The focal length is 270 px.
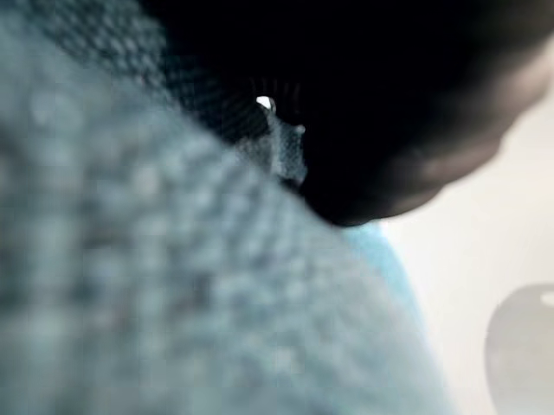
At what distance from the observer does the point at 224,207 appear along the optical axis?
6.1 cm

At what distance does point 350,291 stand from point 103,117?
6.6 centimetres

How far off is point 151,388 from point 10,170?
4.7 cm

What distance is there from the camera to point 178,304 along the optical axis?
0.053 meters

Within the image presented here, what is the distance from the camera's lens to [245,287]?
0.061 m

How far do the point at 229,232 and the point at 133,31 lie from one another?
0.168 ft

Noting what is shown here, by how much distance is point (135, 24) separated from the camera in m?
0.062

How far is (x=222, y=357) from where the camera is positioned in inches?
2.05

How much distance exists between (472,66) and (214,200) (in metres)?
0.055

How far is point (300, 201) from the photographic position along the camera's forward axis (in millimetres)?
81

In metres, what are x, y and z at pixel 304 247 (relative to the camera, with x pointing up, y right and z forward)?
(-0.006, 0.006, 0.070)

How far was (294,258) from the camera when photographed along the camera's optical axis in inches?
2.63

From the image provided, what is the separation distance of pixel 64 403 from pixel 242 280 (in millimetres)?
37

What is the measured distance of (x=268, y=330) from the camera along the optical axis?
0.063 m

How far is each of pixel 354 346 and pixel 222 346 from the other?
0.094ft

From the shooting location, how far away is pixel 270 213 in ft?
0.226

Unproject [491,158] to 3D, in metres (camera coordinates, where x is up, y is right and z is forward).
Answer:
(0.015, 0.047, 0.062)

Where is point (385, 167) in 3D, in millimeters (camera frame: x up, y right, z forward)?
(13, 24, 63)
